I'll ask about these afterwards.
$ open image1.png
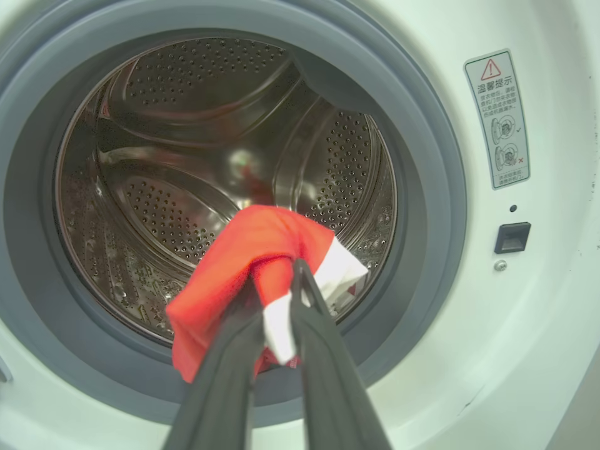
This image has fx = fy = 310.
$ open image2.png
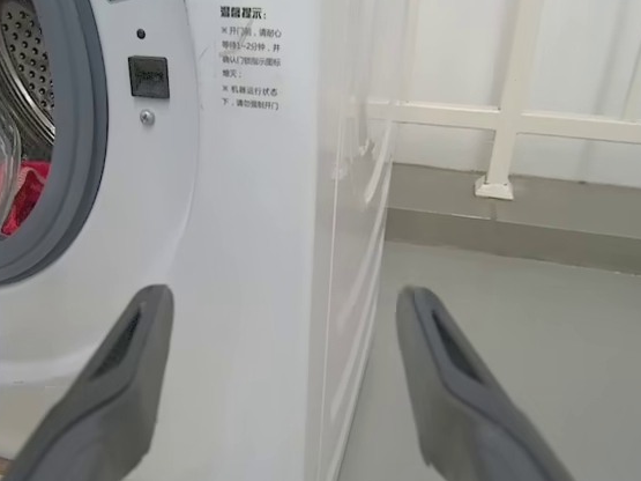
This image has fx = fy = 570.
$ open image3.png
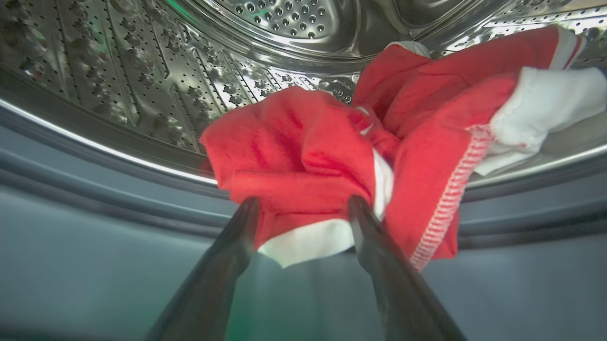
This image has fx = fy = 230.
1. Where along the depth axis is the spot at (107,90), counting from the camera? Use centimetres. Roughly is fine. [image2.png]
30 cm
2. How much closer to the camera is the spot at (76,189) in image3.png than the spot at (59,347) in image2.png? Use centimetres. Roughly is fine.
27 cm
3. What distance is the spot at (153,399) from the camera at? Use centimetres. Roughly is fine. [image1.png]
25 cm
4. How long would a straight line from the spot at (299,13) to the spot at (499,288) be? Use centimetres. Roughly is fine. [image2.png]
78 cm
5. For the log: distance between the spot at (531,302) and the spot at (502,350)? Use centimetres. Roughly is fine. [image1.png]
5 cm
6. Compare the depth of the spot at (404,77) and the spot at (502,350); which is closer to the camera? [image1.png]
the spot at (404,77)
